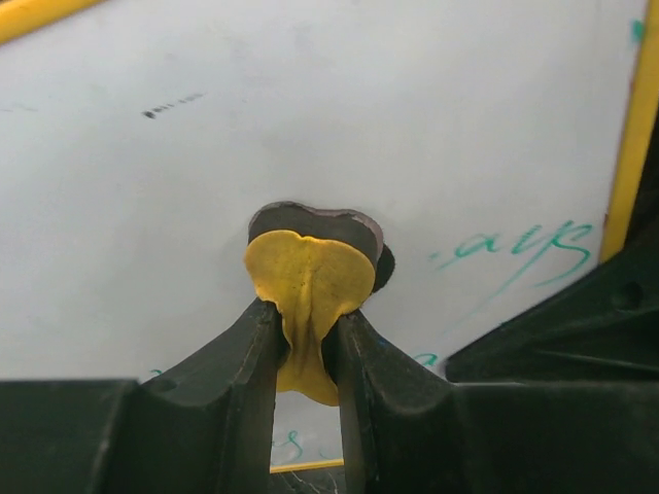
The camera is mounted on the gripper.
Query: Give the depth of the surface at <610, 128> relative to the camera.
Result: around 4.3 in
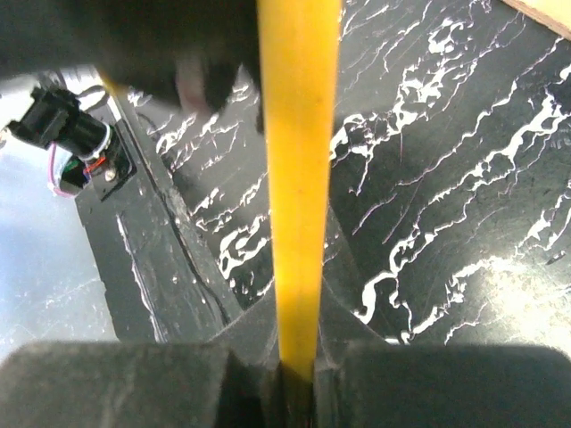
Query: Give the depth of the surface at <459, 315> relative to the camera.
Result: around 11.1 in
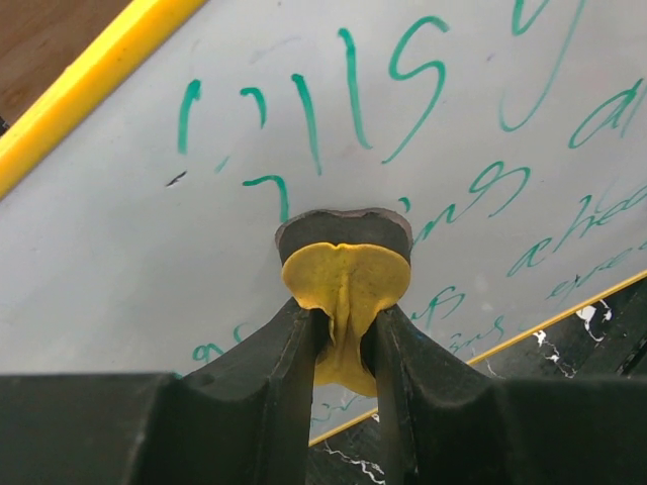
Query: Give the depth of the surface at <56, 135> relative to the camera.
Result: around 3.3 in
